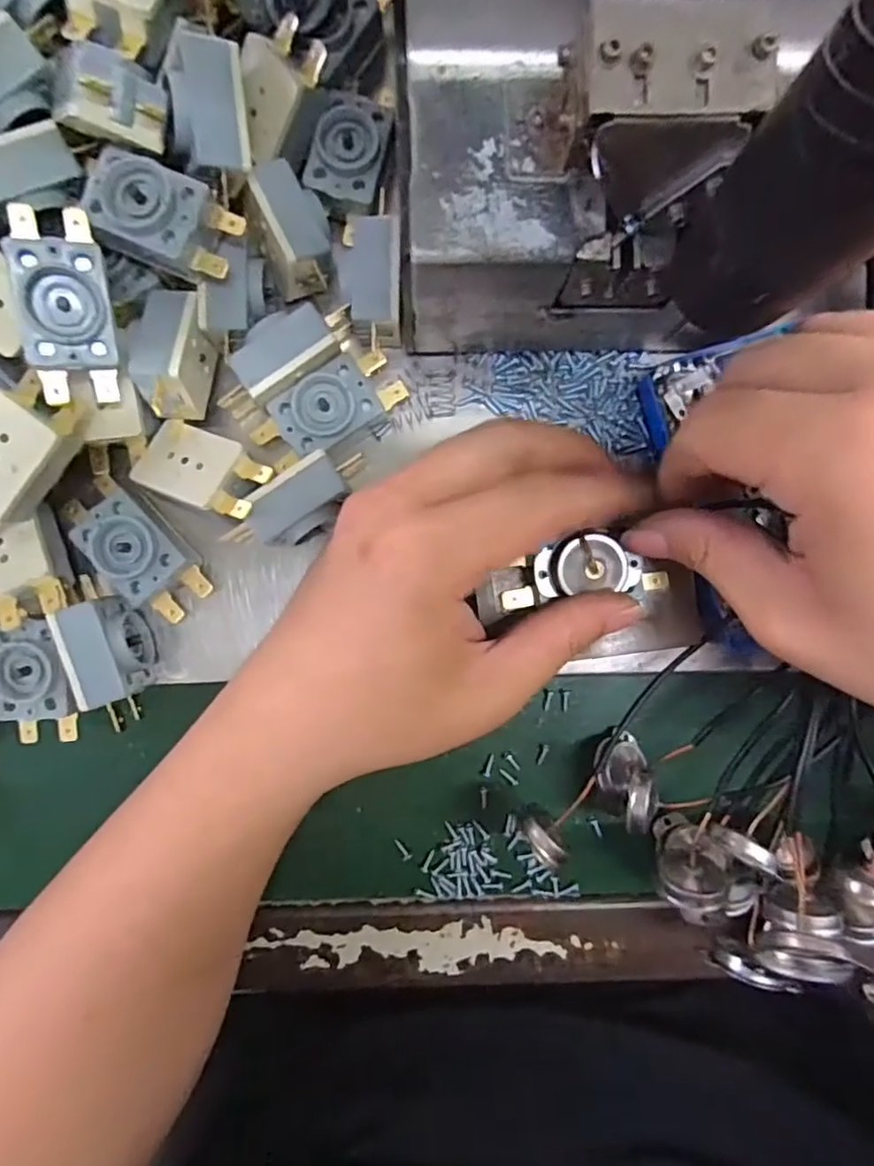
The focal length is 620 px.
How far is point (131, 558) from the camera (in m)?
0.22
